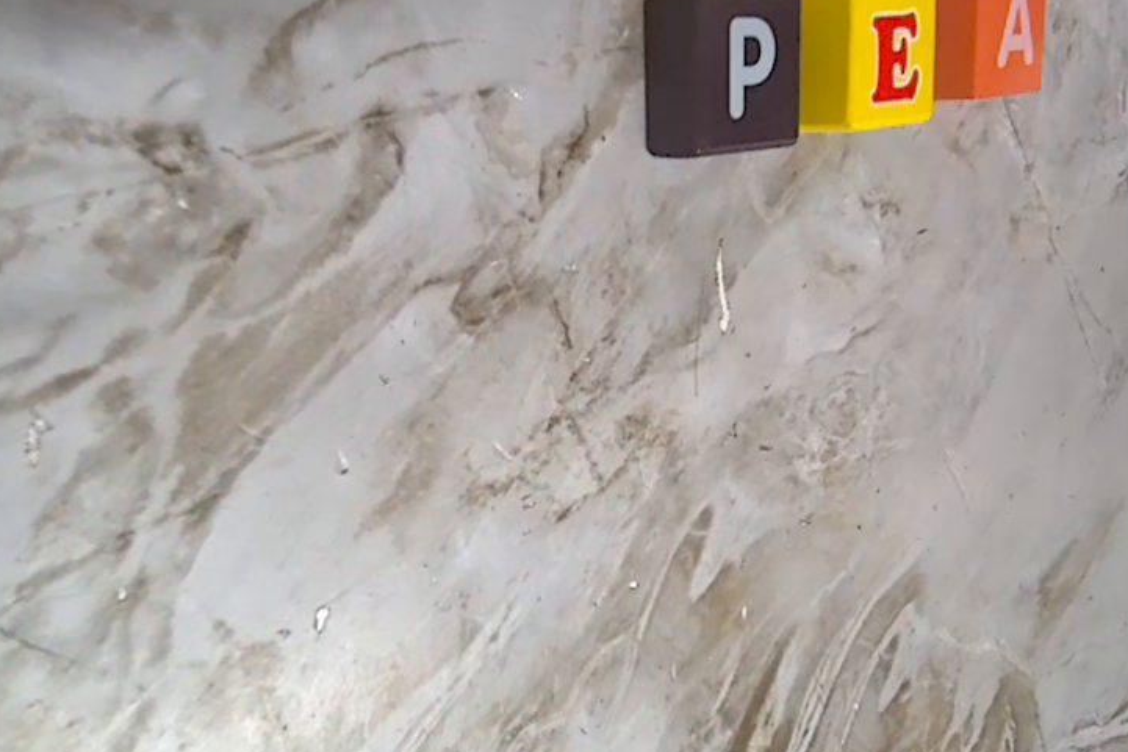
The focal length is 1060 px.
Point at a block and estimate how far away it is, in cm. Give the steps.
Location: (723, 39)
Opposite edges: (646, 73), (801, 73)
Apparent size = 801 - 646 = 155 px
True size ≈ 3.2 cm
Distance from the camera = focal length · true size / apparent size = 1060 · 3.2 / 155 = 21.9 cm
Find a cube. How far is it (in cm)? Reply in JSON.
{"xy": [995, 0], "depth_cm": 25.1}
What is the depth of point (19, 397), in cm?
15.4
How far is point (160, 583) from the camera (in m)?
0.17
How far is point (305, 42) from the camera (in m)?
0.17
